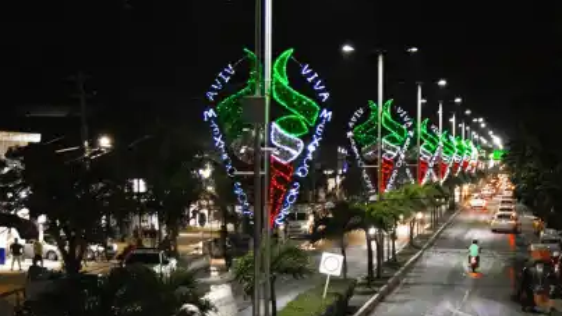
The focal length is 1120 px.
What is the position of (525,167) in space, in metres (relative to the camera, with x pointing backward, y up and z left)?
(-47.94, -0.43, -10.57)

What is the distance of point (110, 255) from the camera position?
53438 mm

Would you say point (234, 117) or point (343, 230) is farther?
point (343, 230)

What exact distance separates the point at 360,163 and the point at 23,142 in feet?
57.1

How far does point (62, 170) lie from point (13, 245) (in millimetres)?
13025

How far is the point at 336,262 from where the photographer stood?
28.5 m

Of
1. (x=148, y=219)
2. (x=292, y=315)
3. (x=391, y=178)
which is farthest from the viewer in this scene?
(x=148, y=219)

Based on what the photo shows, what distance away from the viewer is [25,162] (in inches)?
1553

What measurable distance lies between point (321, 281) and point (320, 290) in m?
10.8

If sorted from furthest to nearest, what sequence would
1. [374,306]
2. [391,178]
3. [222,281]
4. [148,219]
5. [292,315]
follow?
[148,219], [391,178], [222,281], [374,306], [292,315]

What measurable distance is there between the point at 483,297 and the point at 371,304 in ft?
18.8

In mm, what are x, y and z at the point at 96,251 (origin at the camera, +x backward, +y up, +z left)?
(-53698, -4421, 8697)

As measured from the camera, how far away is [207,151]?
7200 cm

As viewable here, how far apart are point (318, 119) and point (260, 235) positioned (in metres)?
9.70

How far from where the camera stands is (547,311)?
123ft

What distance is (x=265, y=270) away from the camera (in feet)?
78.2

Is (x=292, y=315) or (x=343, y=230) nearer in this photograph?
(x=292, y=315)

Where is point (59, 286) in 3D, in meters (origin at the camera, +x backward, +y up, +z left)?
(-14.96, -1.69, 2.91)

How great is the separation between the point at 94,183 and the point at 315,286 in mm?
10007

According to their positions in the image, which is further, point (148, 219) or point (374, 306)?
point (148, 219)

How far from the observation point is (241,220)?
64.7 meters

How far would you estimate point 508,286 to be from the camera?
46.1 meters

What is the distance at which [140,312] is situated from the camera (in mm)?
14780
